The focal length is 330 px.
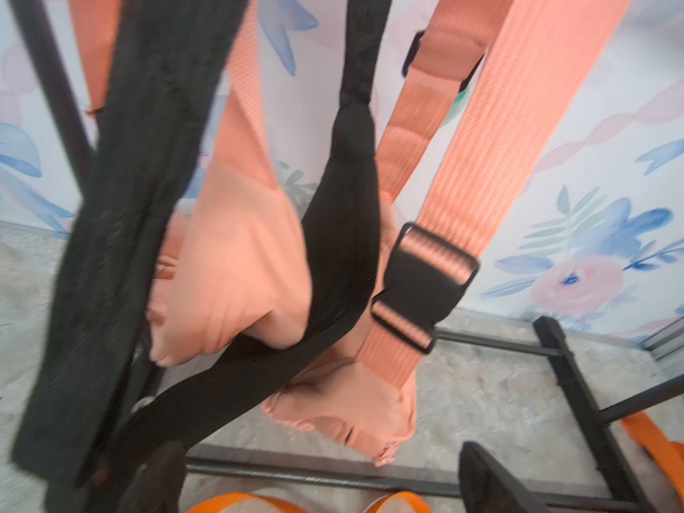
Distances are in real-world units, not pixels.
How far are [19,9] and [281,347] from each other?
0.641 ft

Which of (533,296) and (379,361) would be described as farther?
(533,296)

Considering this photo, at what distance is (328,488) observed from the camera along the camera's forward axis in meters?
0.315

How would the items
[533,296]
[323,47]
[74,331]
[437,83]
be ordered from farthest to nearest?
[533,296]
[323,47]
[437,83]
[74,331]

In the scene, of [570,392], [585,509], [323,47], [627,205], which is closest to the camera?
[323,47]

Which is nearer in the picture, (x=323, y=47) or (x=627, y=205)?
(x=323, y=47)

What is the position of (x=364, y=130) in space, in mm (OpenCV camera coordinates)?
(13, -74, 209)

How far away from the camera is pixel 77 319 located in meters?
0.096

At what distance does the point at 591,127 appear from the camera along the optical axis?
1.219 ft

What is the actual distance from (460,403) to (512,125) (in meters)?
0.363

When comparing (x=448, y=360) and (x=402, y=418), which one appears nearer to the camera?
(x=402, y=418)

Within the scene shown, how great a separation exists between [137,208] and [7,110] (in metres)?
0.406

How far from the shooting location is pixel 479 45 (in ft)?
0.654

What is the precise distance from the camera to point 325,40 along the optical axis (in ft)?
1.018

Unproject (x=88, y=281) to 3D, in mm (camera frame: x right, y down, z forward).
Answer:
(-76, 7, 93)

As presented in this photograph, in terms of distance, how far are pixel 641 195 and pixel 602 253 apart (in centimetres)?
9.2

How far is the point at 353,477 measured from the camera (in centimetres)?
31.4

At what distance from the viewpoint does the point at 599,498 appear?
0.372m

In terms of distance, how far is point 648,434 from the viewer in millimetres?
397

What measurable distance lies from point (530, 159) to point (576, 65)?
33 mm

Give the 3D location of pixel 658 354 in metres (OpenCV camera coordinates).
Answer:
(0.562, 0.164, 0.609)

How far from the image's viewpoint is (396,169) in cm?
27.9

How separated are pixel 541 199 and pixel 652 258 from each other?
0.725 feet
